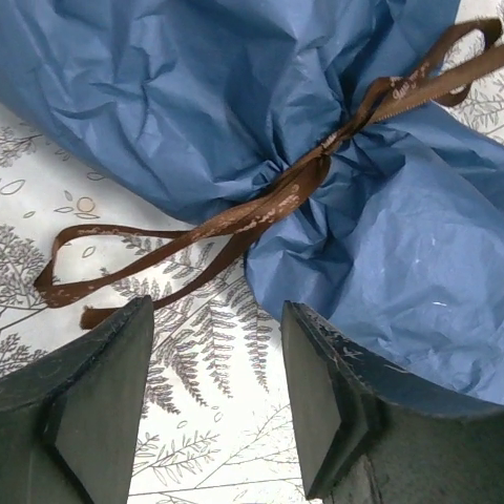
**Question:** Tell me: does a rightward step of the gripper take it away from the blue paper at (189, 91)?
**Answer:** yep

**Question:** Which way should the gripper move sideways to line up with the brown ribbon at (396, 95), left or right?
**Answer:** right

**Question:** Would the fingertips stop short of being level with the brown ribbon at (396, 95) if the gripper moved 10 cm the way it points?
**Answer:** nope

